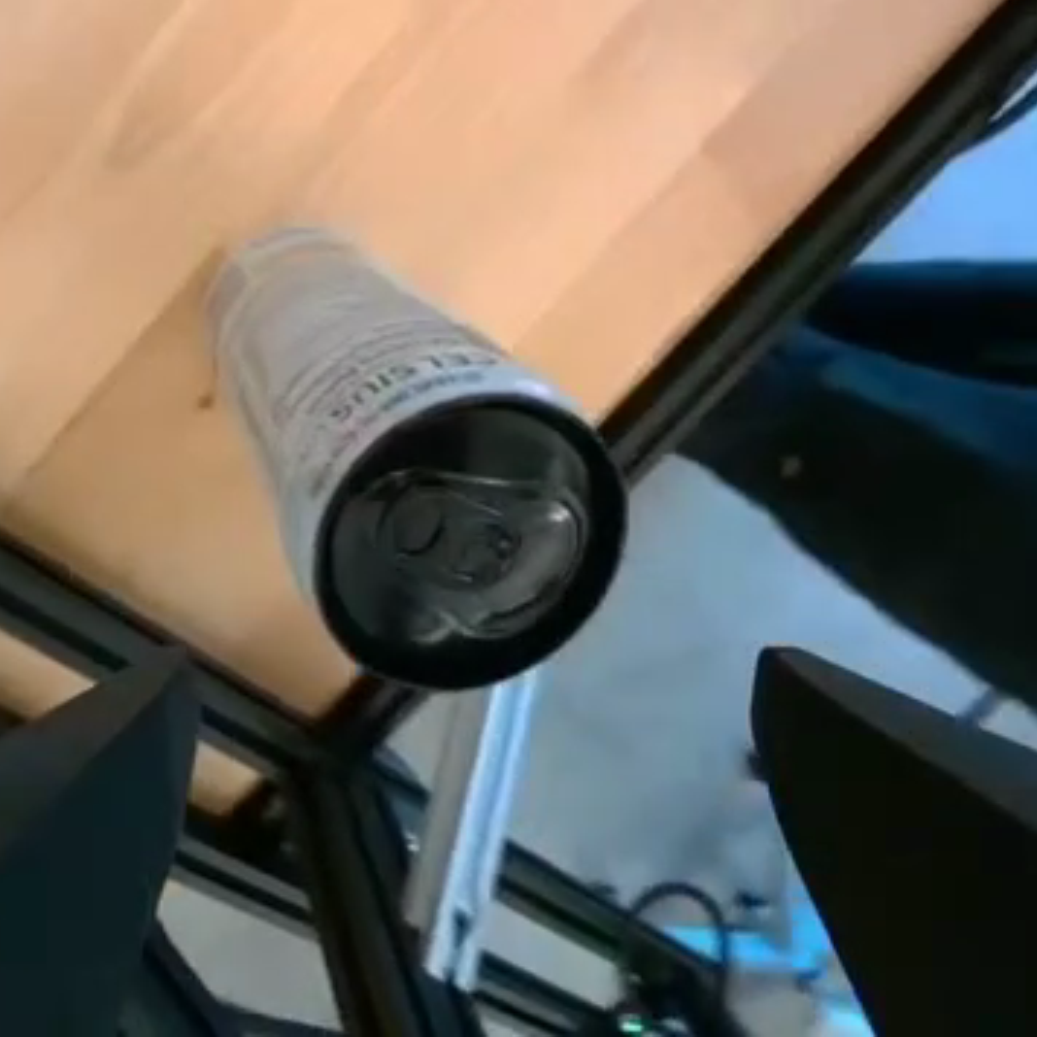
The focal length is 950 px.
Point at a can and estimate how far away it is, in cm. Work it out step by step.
Location: (441, 470)
Opposite edges: (281, 526), (523, 365)
Apparent span = sqrt((523 - 281)^2 + (526 - 365)^2) = 291 px
Physical span ≈ 4.9 cm
Distance = focal length * physical span / apparent span = 950 * 4.9 / 291 = 16.0 cm
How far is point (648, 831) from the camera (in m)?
1.791
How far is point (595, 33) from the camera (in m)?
0.283
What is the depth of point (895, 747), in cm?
7.9
